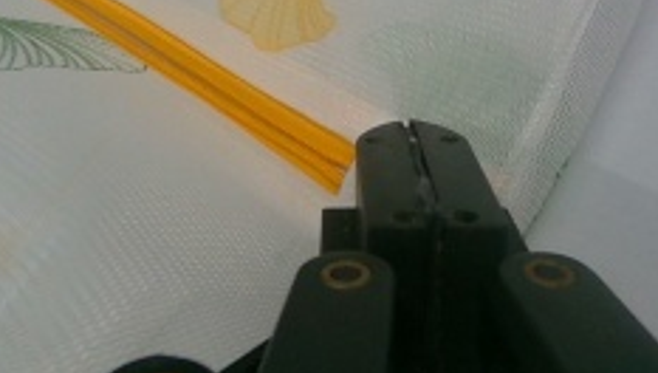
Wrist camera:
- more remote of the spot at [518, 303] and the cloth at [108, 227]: The cloth at [108, 227]
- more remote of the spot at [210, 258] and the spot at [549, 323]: The spot at [210, 258]
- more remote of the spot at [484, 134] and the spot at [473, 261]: The spot at [484, 134]
